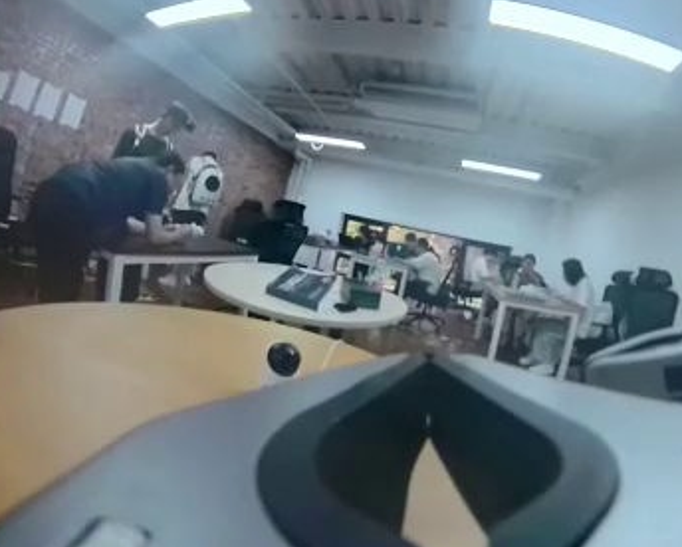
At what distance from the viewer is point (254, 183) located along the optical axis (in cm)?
501.4

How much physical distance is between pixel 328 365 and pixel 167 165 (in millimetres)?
1451

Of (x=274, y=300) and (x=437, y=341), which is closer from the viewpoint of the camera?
(x=274, y=300)

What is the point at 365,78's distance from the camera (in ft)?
10.37

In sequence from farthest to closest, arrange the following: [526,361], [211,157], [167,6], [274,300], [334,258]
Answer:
[334,258]
[211,157]
[526,361]
[167,6]
[274,300]

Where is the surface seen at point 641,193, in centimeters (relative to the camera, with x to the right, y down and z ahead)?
(317.7, -73.4, 211.1)

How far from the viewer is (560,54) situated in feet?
5.13

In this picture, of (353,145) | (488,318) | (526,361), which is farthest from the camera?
(353,145)

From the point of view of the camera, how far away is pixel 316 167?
201.24 inches

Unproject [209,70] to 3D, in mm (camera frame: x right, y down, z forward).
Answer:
(-1728, -2344, 3103)

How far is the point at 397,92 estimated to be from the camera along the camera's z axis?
288.5 cm

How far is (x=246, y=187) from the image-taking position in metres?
4.85

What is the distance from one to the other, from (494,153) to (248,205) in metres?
4.04

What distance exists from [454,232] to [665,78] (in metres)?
3.55

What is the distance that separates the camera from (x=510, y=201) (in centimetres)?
419.3

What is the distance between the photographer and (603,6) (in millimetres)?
972

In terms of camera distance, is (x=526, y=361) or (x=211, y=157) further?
(x=211, y=157)

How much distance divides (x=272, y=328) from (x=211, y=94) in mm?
3990

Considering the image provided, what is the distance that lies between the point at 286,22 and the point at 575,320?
12.618 ft

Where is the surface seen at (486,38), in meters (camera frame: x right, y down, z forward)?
(1.109, -1.897, 1.749)

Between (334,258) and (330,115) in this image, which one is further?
(334,258)

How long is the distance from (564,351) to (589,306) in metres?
0.55

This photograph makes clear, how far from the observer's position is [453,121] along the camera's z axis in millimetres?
2987
